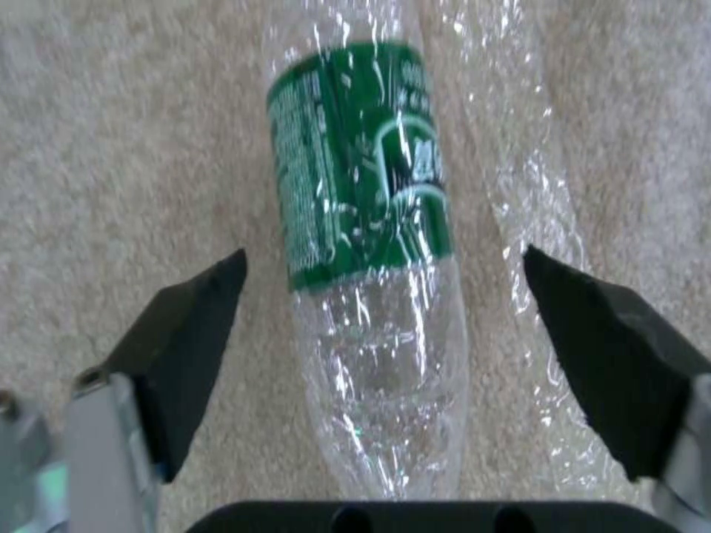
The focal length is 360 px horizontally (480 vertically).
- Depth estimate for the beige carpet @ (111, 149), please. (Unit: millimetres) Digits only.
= 150
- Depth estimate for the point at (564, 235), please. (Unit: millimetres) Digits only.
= 163
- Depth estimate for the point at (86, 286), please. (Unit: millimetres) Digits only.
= 145
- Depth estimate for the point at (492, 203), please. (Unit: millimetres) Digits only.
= 161
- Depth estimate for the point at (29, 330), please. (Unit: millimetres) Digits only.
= 142
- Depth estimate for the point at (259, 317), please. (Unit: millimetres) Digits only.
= 149
